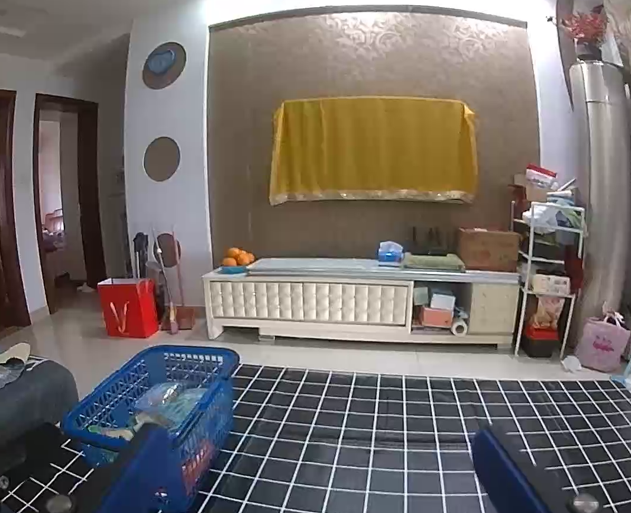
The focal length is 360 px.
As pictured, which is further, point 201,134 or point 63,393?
point 201,134

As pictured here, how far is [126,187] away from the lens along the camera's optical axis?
2.324m

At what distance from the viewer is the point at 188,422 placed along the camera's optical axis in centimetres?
33.7

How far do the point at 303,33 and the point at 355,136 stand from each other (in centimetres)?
81.6

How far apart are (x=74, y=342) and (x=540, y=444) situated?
2.512 metres

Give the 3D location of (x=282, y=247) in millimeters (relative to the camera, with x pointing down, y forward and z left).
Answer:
(-60, 2234, 204)

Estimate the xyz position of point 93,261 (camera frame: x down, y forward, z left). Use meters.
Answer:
(-0.047, 3.364, 2.366)

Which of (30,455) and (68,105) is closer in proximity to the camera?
(30,455)

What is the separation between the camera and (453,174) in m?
1.914

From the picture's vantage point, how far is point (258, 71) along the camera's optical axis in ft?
6.881

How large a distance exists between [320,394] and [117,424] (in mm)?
363

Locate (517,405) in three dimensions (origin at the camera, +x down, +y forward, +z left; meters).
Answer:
(0.260, 0.554, -0.379)

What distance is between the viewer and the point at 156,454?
8.9 cm

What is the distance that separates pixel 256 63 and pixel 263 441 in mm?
2242

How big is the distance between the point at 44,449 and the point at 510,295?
1963mm

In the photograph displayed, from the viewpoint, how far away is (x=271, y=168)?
2176mm

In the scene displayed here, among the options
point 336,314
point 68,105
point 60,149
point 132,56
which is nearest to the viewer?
point 336,314

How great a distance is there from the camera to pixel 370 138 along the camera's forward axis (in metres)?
1.969

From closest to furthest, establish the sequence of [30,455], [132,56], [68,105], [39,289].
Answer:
[30,455] → [132,56] → [39,289] → [68,105]

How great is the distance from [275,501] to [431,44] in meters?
2.351

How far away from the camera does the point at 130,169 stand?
2.304m

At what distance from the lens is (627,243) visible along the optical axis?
1.449 m

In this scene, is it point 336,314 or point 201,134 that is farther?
point 201,134
